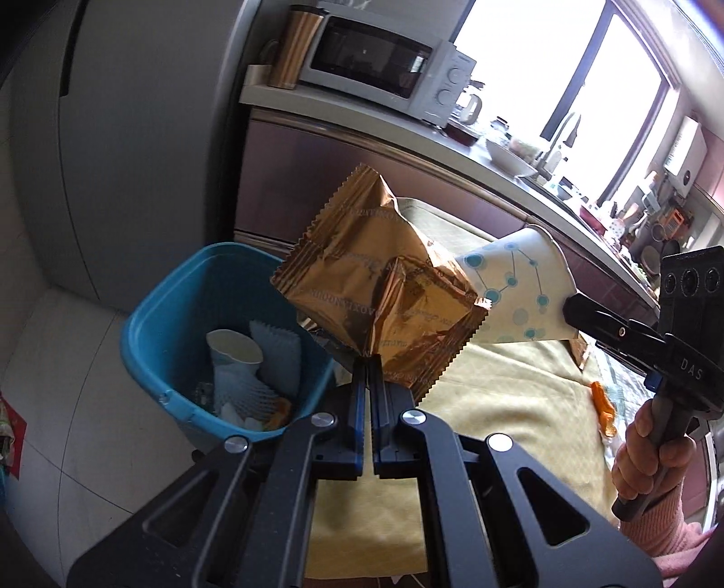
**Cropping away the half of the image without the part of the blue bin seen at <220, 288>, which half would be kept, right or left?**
Left.

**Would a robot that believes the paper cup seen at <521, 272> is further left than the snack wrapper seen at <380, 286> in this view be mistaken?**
Yes.

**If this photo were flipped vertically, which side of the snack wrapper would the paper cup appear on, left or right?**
Right.

